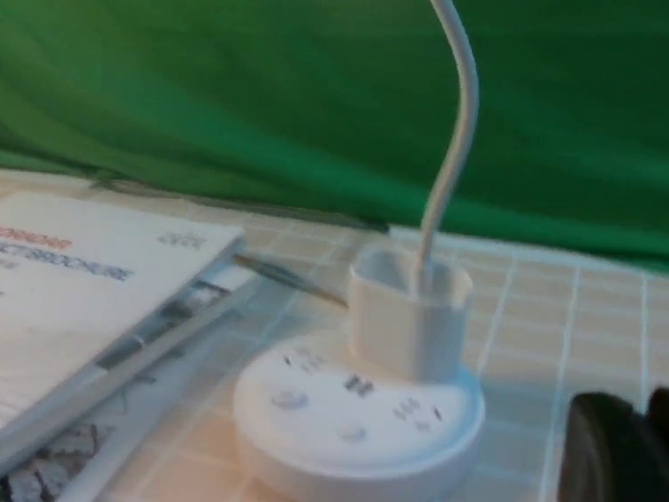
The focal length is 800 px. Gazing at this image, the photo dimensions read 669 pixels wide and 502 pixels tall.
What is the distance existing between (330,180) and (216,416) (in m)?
0.301

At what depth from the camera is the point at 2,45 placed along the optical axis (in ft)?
2.517

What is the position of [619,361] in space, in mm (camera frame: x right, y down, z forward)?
(182, 70, 517)

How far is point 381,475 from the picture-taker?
1.239 ft

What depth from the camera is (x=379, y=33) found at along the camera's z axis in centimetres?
65.0

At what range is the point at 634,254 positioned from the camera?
64.3 cm

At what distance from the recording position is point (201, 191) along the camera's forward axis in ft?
2.453

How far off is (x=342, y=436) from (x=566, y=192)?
34.2 centimetres

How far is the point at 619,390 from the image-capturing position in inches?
19.17

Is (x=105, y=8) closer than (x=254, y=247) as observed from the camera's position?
No

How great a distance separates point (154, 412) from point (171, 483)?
59 millimetres

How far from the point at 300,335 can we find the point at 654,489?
45.0 cm

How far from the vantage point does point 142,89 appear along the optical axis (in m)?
0.742

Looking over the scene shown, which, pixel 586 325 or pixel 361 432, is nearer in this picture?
pixel 361 432

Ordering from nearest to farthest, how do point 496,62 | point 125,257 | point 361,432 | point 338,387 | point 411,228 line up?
point 361,432
point 338,387
point 125,257
point 496,62
point 411,228

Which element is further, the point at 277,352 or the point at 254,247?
the point at 254,247

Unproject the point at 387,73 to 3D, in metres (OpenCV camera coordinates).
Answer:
(0.044, -0.147, 0.662)

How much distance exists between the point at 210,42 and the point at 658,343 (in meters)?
0.439

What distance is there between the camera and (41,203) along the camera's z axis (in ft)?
2.091

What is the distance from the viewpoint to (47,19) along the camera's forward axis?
0.750 meters

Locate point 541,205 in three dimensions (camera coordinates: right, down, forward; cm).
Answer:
(17.0, -3.7, 65.8)

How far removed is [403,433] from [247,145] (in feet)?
1.282

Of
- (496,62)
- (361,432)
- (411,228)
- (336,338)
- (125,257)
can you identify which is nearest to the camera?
(361,432)
